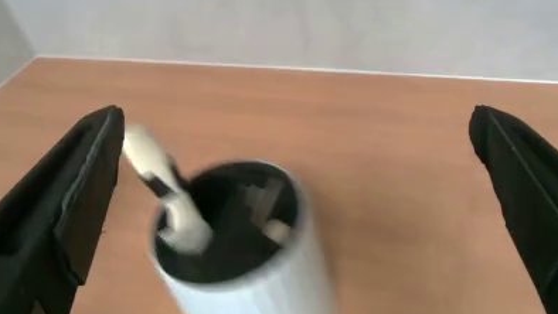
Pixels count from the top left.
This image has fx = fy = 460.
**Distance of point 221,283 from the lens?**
roughly 0.383 m

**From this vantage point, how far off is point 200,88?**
roughly 0.952 m

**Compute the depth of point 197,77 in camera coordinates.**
roughly 0.975 m

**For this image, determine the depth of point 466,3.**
roughly 0.698 m

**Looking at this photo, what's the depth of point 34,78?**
roughly 1.129 m

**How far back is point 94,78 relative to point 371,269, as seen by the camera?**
roughly 0.484 m

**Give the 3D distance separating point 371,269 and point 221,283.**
roughly 0.262 m

